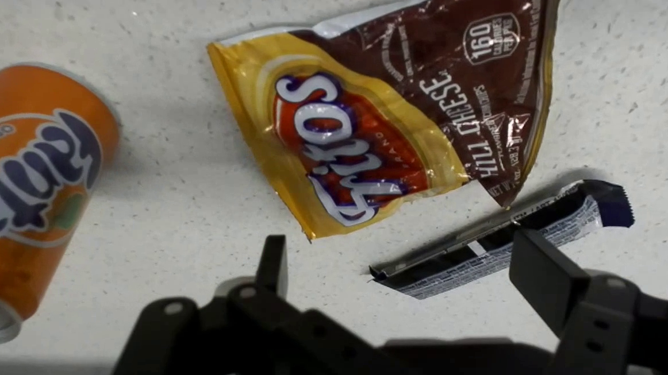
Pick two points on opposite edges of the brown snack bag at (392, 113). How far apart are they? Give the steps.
Actual size ~ 13.3 cm
Endpoints: (245, 138), (550, 87)
Size in pixels = sqrt((550 - 245)**2 + (138 - 87)**2) = 309 px
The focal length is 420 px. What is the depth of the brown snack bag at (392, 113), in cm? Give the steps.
Depth = focal length * actual size / size in pixels = 420 * 13.3 / 309 = 18.1 cm
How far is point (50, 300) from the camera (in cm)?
34.6
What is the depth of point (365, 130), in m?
0.18
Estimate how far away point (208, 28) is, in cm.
17.1
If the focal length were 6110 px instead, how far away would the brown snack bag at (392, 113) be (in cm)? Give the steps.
Depth = focal length * actual size / size in pixels = 6110 * 13.3 / 309 = 263.0 cm
